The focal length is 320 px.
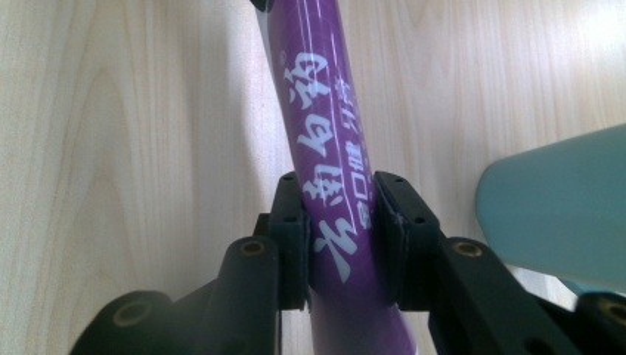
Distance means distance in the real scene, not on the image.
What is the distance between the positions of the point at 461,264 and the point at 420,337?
134 millimetres

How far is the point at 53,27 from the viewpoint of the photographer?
0.418 feet

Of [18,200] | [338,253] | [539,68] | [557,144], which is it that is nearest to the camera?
[338,253]

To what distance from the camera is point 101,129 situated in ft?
0.423

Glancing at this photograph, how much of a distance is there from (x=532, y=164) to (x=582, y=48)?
182mm

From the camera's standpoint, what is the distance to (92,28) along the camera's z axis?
0.435 ft

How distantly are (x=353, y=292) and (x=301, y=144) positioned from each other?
3.8cm

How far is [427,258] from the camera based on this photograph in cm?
7.3

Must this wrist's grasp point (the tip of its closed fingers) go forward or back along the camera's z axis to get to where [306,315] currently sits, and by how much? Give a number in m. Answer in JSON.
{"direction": "forward", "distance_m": 0.040}

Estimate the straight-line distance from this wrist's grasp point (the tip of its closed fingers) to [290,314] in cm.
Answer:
7.1

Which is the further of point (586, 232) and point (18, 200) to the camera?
point (586, 232)

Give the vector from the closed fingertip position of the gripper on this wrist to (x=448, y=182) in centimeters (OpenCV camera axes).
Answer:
(7.4, -0.3, 8.4)

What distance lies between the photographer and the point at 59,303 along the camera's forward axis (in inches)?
4.61

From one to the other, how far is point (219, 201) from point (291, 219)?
0.256 ft

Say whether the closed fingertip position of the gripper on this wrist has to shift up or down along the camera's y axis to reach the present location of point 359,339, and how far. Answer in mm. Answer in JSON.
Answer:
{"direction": "down", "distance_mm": 32}

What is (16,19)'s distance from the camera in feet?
0.404

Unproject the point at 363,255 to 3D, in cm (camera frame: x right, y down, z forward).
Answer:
(1.2, 1.9, 7.8)

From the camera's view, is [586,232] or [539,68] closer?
[586,232]

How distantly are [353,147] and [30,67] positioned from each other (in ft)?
0.430

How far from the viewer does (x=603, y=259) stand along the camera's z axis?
5.49 inches

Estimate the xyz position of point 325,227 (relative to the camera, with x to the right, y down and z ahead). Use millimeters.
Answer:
(3, 12, 78)

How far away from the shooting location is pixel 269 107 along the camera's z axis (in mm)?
158

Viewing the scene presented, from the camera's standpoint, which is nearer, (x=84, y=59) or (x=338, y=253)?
(x=338, y=253)

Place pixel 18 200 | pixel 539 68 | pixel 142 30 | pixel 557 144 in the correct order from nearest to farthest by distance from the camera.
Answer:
pixel 18 200 → pixel 142 30 → pixel 557 144 → pixel 539 68

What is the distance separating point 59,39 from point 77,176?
0.056 m

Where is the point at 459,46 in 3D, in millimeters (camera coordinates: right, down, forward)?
(100, -88, 216)

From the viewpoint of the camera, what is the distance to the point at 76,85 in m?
0.128
